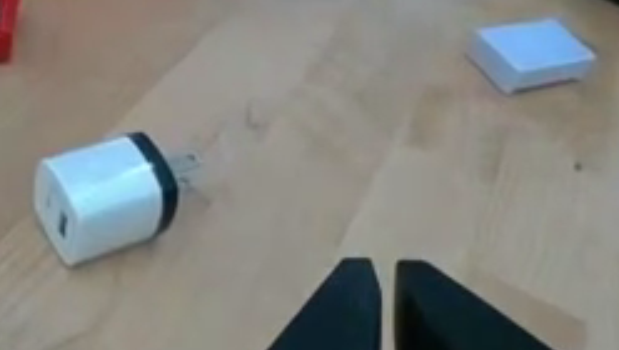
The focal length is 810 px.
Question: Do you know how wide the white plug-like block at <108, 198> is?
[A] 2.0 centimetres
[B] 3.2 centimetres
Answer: [B] 3.2 centimetres

